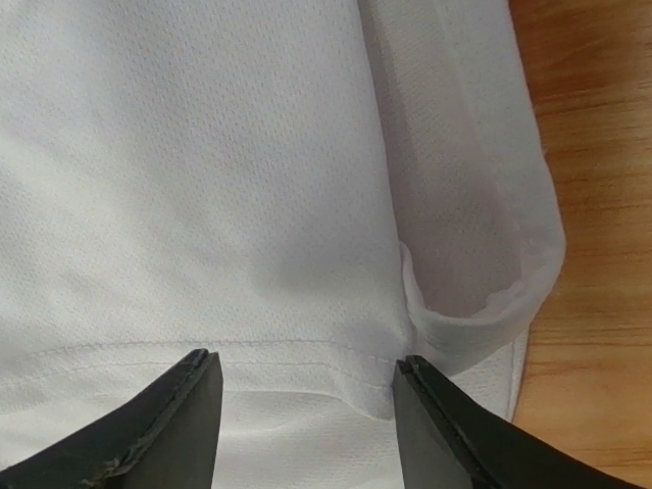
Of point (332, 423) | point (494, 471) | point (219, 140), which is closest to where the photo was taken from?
point (494, 471)

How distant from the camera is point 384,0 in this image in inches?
4.83

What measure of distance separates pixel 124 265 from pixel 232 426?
0.195 feet

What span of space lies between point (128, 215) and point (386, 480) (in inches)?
4.20

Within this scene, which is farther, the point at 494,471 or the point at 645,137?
the point at 645,137

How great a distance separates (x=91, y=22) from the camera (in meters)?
0.14

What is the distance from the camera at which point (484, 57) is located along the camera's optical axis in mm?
123

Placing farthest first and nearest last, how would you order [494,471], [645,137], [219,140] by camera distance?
[219,140] > [645,137] > [494,471]

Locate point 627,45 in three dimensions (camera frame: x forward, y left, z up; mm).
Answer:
(118, -52, 34)

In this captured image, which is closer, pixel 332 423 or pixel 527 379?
pixel 527 379

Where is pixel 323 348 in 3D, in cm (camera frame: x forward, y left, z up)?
(16.9, 0.1, -2.7)

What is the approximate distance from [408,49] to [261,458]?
0.430 ft

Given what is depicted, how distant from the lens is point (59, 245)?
177mm

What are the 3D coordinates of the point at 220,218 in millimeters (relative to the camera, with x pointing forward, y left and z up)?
(156, 25, 6)

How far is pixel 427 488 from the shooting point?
105 mm

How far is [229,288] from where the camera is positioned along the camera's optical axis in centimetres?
16.7

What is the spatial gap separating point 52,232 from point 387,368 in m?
0.10

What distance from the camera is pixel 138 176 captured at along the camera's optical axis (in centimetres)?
15.7

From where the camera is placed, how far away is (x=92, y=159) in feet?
0.52

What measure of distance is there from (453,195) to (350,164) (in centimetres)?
2.2

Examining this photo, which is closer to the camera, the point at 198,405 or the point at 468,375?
the point at 198,405

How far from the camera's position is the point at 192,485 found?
0.12 meters

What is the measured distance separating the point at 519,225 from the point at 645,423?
65 millimetres
